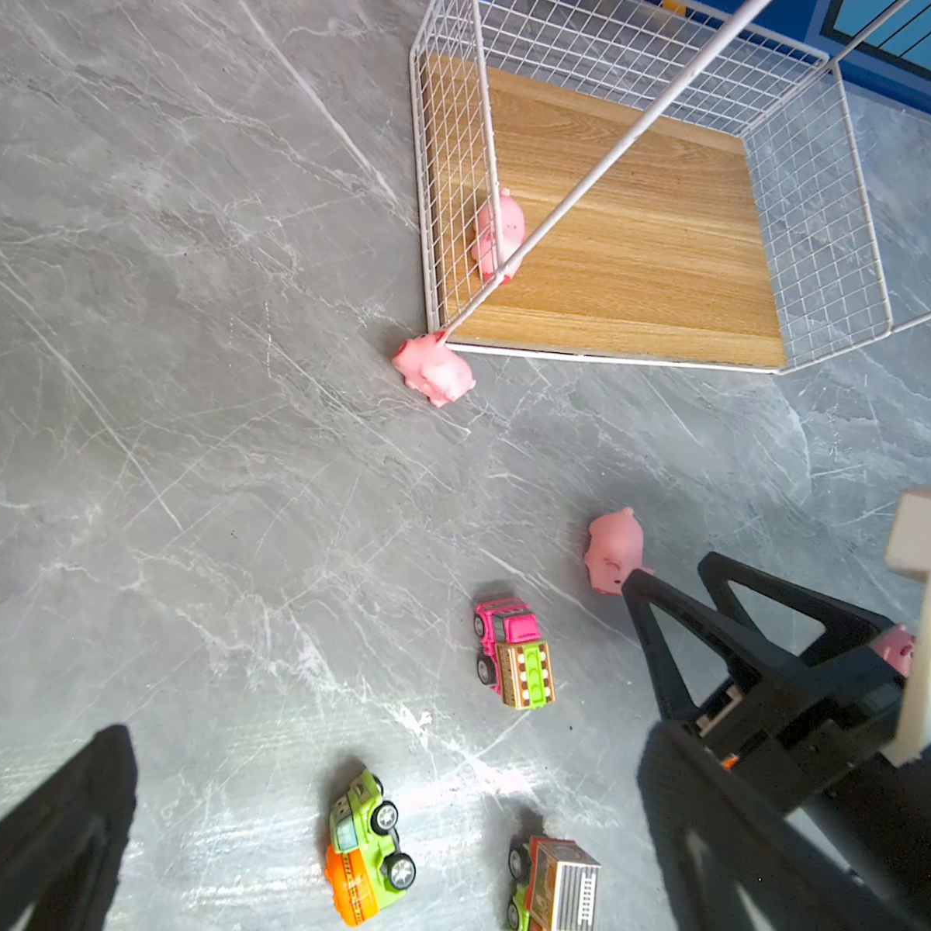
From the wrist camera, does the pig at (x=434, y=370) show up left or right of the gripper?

Right.

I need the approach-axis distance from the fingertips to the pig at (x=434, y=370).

21 centimetres.

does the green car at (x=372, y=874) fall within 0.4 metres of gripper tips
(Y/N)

Y.

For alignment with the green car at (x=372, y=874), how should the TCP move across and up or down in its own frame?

1 centimetre left; 17 centimetres down.

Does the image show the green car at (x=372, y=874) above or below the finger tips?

In the image, the green car at (x=372, y=874) is below the finger tips.

